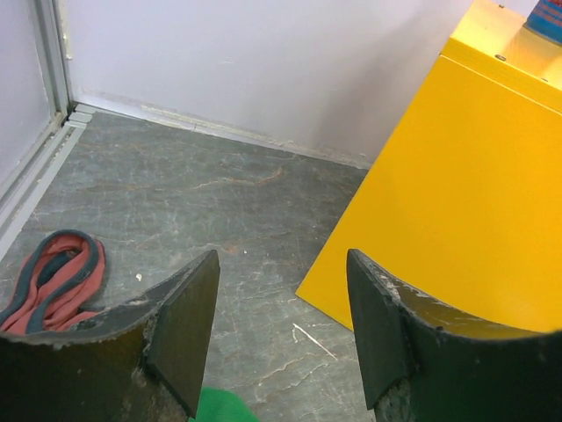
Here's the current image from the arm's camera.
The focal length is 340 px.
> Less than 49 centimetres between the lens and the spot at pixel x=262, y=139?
No.
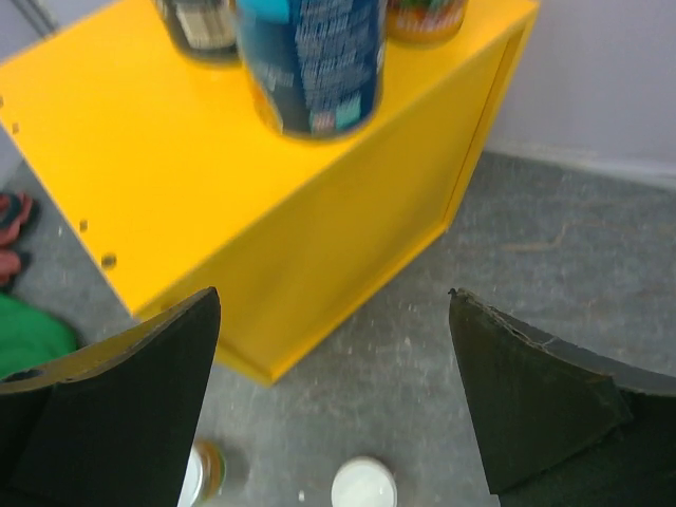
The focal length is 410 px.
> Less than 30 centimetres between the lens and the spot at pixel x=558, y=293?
No.
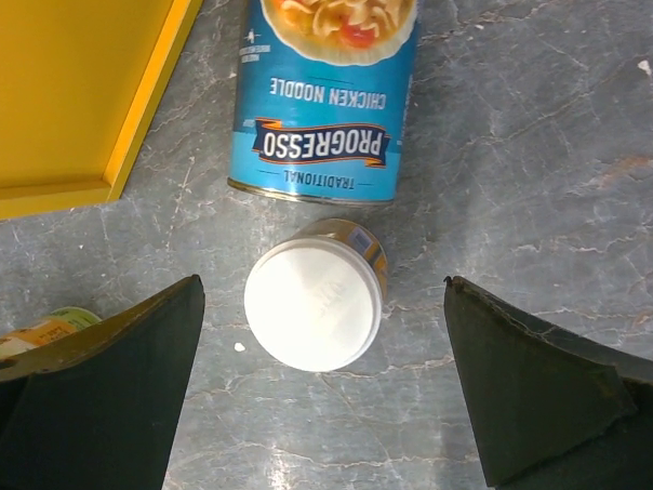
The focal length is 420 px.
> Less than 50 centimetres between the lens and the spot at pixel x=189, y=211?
Yes.
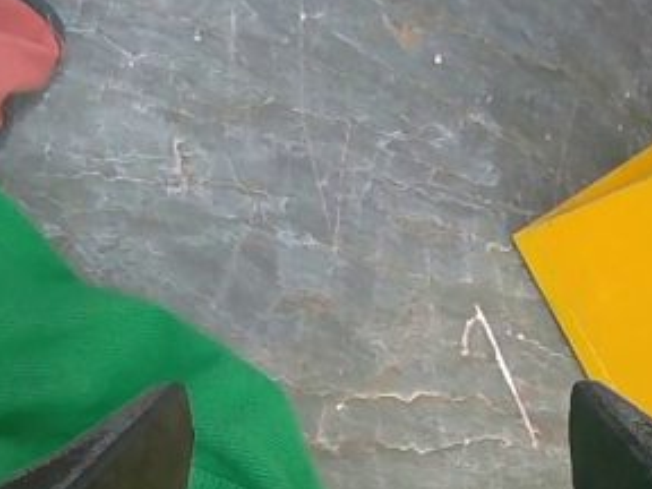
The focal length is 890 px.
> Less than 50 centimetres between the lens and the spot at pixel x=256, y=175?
Yes.
